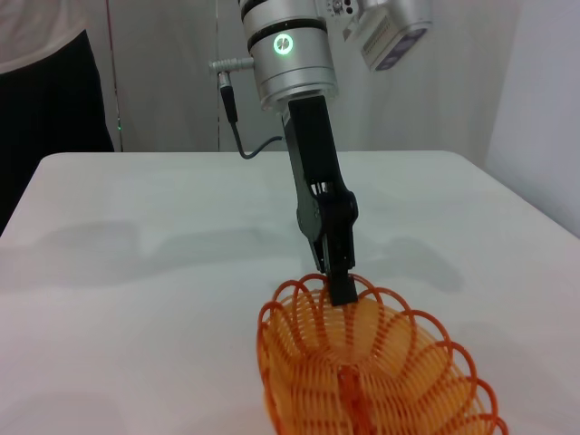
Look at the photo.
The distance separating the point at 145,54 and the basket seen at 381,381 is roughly 1498 millimeters.
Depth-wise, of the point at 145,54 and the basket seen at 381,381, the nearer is the basket seen at 381,381.
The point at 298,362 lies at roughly 355 millimeters from the camera.
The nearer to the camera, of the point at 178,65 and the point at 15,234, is the point at 15,234.
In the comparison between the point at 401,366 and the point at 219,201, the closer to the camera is the point at 401,366.
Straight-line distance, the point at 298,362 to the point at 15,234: 327 millimeters.
